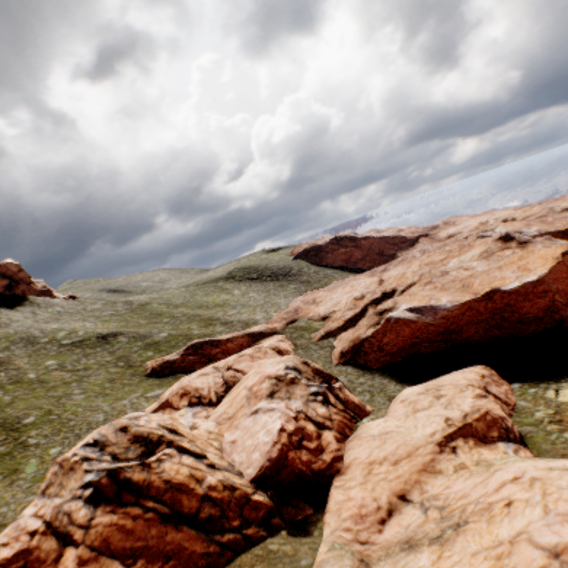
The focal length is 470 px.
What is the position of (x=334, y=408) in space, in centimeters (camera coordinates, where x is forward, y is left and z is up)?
(3620, -401, -1015)

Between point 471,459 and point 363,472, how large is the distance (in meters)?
7.08

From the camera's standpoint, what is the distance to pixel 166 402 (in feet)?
139

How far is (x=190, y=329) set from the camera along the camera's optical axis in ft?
215

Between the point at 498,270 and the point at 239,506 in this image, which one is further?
the point at 498,270

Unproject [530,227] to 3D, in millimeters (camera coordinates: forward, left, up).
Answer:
(76997, -39383, 8215)

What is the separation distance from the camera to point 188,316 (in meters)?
71.2

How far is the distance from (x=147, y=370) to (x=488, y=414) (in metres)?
37.6

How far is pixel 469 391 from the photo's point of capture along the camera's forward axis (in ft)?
120

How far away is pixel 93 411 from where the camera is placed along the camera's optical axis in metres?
43.7

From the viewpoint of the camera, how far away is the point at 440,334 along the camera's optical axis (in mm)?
50165

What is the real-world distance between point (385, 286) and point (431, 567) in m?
44.1

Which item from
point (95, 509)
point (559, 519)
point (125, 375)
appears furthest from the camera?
point (125, 375)

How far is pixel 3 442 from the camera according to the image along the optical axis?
39340 mm

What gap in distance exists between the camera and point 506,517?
840 inches

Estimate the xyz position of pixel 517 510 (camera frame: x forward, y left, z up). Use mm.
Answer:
(21169, -11237, -10962)

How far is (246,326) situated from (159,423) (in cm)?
3391

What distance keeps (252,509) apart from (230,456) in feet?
20.0

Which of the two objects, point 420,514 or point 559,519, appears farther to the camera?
point 420,514

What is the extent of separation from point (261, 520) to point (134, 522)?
772 cm

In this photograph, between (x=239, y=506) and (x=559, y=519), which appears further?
(x=239, y=506)

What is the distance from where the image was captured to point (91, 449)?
28288 millimetres

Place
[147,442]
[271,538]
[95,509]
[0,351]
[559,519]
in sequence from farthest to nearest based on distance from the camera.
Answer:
[0,351]
[147,442]
[271,538]
[95,509]
[559,519]
